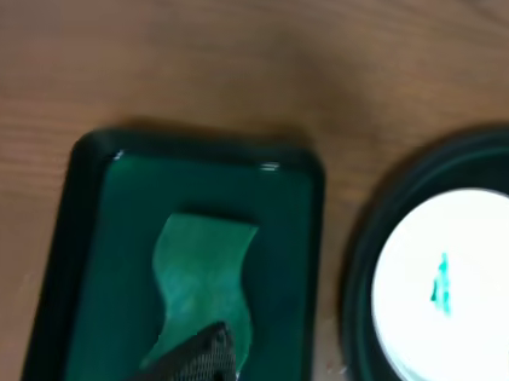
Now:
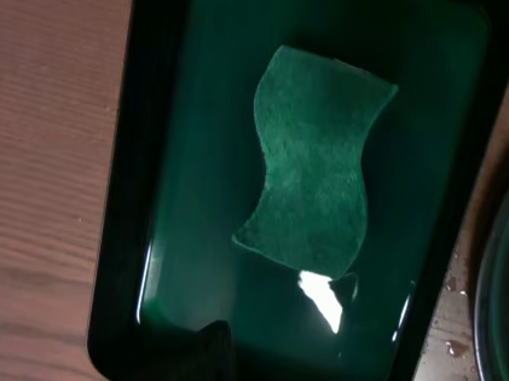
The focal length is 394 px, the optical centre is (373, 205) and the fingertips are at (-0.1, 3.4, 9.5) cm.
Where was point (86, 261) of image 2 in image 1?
out of view
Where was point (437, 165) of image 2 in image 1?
[297, 275]
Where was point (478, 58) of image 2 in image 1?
[309, 201]
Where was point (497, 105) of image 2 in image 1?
[320, 228]
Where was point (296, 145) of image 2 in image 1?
[189, 279]
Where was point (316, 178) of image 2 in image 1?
[207, 300]
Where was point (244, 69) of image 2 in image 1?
[144, 236]
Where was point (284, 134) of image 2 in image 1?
[179, 273]
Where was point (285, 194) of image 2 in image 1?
[184, 317]
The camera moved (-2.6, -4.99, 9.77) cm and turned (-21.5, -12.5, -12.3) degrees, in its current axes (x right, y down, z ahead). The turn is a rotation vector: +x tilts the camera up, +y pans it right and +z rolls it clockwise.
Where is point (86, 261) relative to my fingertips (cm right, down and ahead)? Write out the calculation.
Same point in image 1: out of view, so can't triangulate
Depth by eye ≈ 25.9 cm
Right of the camera ≈ -19.1 cm
Down from the camera ≈ 3.8 cm
From the fingertips = (right, down, depth) - fingertips = (-19.1, 3.8, 25.9) - (-0.1, 3.4, 9.5) = (-19.0, 0.4, 16.4) cm
Between the fingers? no
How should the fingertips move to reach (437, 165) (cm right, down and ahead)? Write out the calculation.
Same point in image 1: (297, 275)
Lens distortion: small
Without the rotation = (297, 275) rotated by (21.5, 12.5, 12.3) degrees = (387, 118)
Shift in x = 387 - 437 = -50 px
Pixels from centre = 387 - 373 = 14 px
Depth = (focal length × move right - pixels from centre × move ahead) / shift = (394 × (-2.6) - 14 × 9.77) / (-50) = (-1024.4 - 136.78) / (-50) = -1161.18 / (-50) = 23.2 cm
Right of the camera = (x - centre x) × depth / focal length = (437 - 373) × 23.2 / 394 = 3.8 cm
Down from the camera = (y - centre y) × depth / focal length = (165 - 205) × 23.2 / 394 = -2.4 cm
From the fingertips = (right, down, depth) - fingertips = (3.8, -2.4, 23.2) - (-0.1, 3.4, 9.5) = (3.9, -5.8, 13.7) cm
Between the fingers? no
